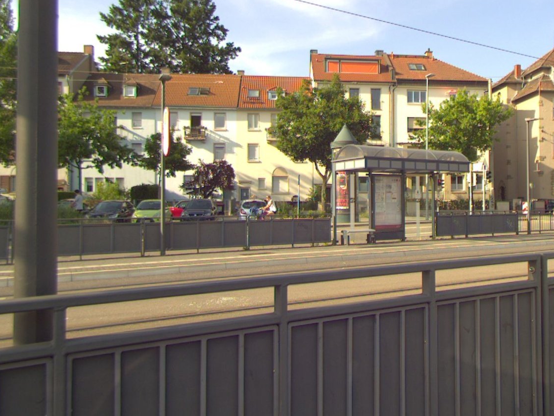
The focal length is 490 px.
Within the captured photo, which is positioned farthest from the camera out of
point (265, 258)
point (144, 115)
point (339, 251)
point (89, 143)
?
point (144, 115)

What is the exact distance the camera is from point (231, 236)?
46.3 ft

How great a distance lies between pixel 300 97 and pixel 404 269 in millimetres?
30646

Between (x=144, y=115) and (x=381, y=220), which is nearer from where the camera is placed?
(x=381, y=220)

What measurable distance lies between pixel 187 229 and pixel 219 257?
2838 mm

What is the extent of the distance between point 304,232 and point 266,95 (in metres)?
36.2

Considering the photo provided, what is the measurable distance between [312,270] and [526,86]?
4927cm

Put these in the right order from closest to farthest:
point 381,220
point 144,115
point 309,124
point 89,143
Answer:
point 381,220 → point 89,143 → point 309,124 → point 144,115

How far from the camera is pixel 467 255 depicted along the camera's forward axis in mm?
12099

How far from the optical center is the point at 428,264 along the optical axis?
1083 centimetres

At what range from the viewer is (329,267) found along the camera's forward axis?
10432 mm

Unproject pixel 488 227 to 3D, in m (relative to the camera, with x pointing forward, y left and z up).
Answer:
(18.35, -8.30, -0.74)

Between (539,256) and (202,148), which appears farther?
(202,148)

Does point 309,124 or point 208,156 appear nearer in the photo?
point 309,124

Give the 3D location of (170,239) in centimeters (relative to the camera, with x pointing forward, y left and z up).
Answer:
(1345, 278, -79)

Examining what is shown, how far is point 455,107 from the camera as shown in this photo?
37358mm

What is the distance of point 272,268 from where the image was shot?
1066 cm

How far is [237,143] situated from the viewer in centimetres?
4863

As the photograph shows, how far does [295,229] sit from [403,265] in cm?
492

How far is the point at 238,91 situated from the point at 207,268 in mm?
41194

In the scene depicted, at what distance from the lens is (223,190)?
160 feet

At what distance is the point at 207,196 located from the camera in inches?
1920

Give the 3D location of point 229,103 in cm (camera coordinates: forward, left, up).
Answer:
(4812, 458, 979)
